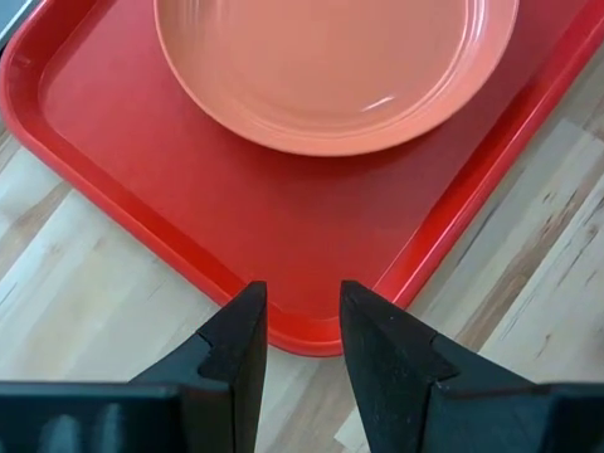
> What's the camera's distance to the spot at pixel x=459, y=179? Reply in plain English.
Estimated at 29.8 centimetres.
> From this vantage point, how far off is the spot at pixel x=282, y=112? Reply in plain English.
30.2 centimetres, roughly.
> Report the depth value at the spot at pixel x=447, y=351. Reply in plain English.
7.0 centimetres from the camera.
> Say the depth of the spot at pixel x=228, y=33. Reply in plain English.
That's 31.6 centimetres.
> How far does the camera sit from the spot at pixel x=152, y=206? Reply in plain English.
30.2 centimetres, roughly.
> Tell me how far it is between the spot at pixel x=315, y=151 and the spot at pixel x=346, y=204. Reply in plain English.
Somewhere around 5.0 centimetres.
> Please tell me the depth of the spot at pixel x=315, y=151 as seen from the camera. Reply in plain English.
Close to 27.2 centimetres.
> Estimate depth: the spot at pixel x=346, y=204. Reply in plain English.
Around 30.1 centimetres.
